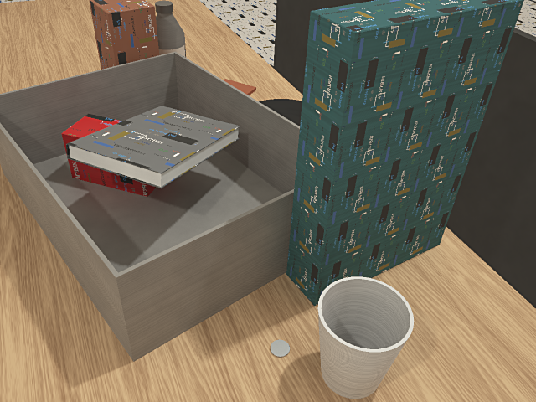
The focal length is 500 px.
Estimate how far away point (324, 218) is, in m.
0.481
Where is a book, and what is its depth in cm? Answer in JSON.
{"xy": [154, 145], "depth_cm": 59.5}
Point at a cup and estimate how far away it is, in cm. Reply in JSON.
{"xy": [363, 326], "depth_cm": 49.3}
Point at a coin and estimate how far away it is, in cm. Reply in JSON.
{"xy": [280, 348], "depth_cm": 50.8}
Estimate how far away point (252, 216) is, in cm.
49.7
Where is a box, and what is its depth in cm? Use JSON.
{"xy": [388, 130], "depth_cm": 45.2}
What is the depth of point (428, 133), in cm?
49.0
